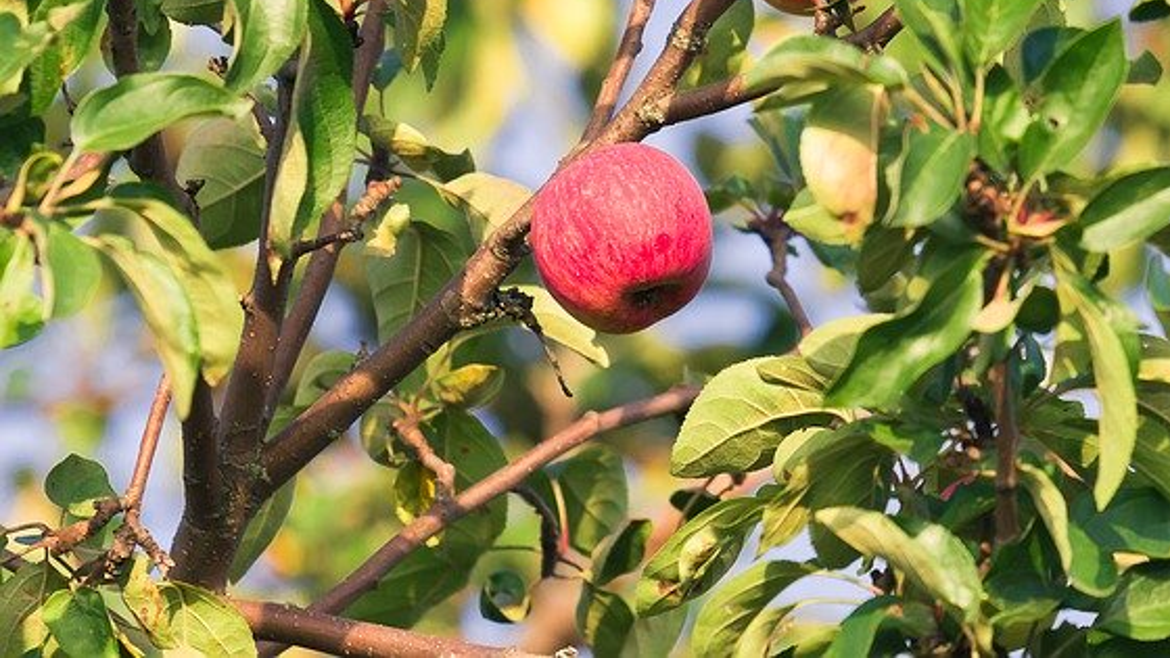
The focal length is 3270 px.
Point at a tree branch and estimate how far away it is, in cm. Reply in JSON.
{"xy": [500, 487], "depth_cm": 132.9}
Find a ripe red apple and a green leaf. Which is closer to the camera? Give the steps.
Ripe red apple: pixel (621, 237), depth ≈ 125.9 cm
Green leaf: pixel (316, 130), depth ≈ 110.4 cm
Comparison: 110.4 < 125.9
Closer to the camera: green leaf
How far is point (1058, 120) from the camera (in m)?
1.029
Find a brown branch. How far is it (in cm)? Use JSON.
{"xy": [504, 239], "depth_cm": 122.2}
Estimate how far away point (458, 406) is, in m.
1.409
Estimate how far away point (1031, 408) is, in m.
1.112
